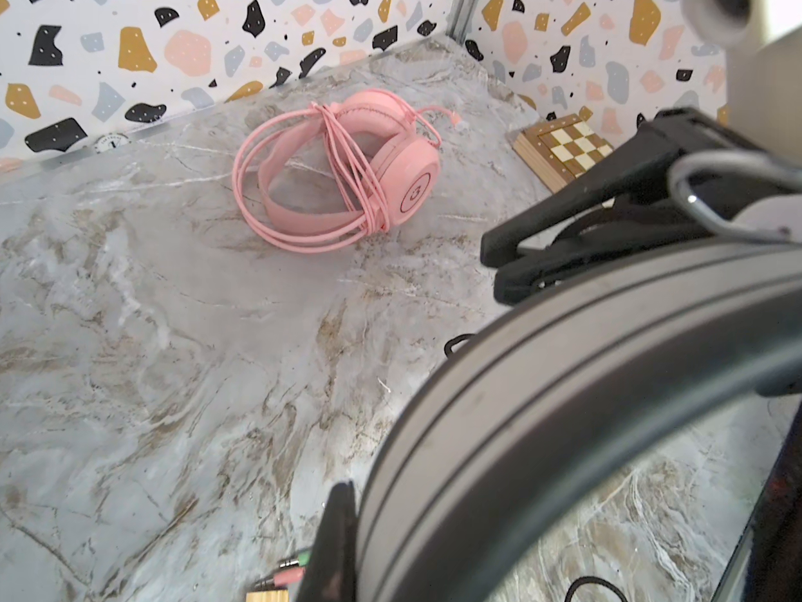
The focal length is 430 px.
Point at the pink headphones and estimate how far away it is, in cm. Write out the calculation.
Pixel: (392, 182)
Endpoints: (328, 105), (373, 232)
Apparent span = sqrt((373 - 328)^2 + (232 - 105)^2) = 135 px
Physical span: about 14.5 cm
Distance = focal length * physical span / apparent span = 430 * 14.5 / 135 = 46.2 cm
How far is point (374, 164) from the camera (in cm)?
45.4
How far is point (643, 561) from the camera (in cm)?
38.5
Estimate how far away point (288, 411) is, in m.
0.391
